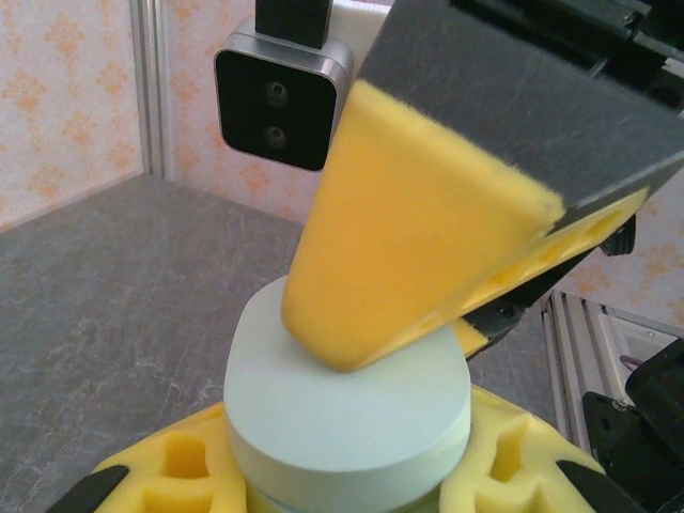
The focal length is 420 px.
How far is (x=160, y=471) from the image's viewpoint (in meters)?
0.062

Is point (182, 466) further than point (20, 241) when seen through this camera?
No

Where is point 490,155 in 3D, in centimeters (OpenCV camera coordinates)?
(1.8, -1.2, 4.8)

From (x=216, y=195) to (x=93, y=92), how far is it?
250mm

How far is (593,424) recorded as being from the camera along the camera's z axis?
1.417 feet

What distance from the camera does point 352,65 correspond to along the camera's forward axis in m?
0.135

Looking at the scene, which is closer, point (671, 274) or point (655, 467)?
point (655, 467)

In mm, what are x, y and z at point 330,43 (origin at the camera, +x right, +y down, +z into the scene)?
(-2, -67, 132)

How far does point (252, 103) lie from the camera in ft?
0.467

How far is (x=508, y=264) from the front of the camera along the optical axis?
0.052 metres

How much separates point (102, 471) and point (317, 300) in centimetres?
3.9

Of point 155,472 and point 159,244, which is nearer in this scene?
point 155,472

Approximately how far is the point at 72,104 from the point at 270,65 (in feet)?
2.019

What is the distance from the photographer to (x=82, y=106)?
616 millimetres

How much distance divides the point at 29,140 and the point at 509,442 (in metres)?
0.685

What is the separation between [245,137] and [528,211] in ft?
0.414

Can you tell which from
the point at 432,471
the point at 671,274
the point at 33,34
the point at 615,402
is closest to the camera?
the point at 432,471

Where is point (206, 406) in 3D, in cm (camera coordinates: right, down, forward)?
(-11.8, 13.5, 38.0)

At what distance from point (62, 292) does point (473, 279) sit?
530 mm

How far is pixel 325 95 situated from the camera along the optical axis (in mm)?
133

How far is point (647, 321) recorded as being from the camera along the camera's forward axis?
61.5 cm

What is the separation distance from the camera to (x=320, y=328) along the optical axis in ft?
0.211

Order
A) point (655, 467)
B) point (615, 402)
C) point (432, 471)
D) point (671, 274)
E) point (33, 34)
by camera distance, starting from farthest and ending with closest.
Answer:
point (671, 274), point (33, 34), point (615, 402), point (655, 467), point (432, 471)
